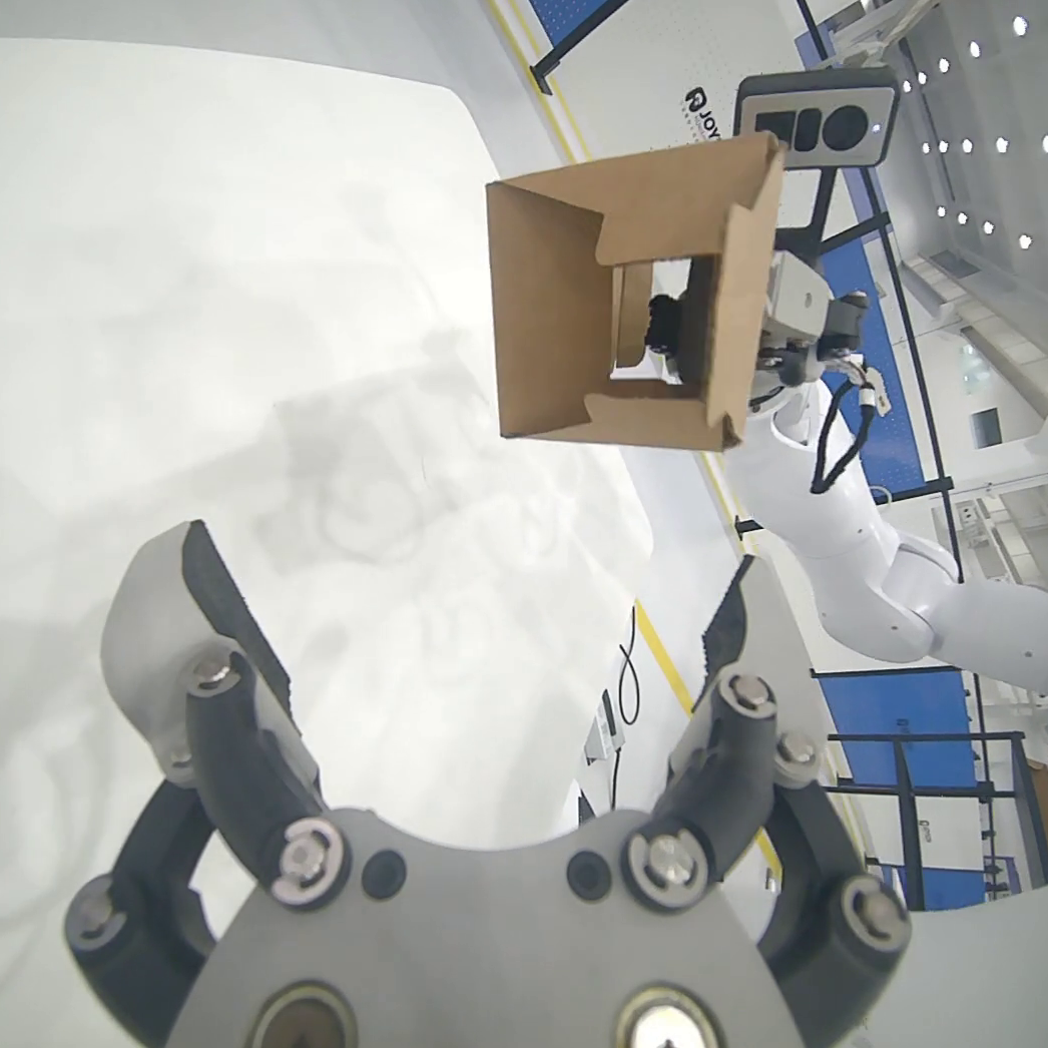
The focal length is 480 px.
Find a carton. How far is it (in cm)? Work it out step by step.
Position in the image: (577, 236)
Endpoints: (635, 155), (635, 444)
Size in the image = 444 − 155 = 289 px
True size ≈ 8.0 cm
Depth = focal length × true size / size in the image = 480 × 8.0 / 289 = 13.3 cm
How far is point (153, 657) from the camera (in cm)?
7.3
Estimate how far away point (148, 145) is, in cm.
23.5
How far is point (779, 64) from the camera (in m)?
1.850
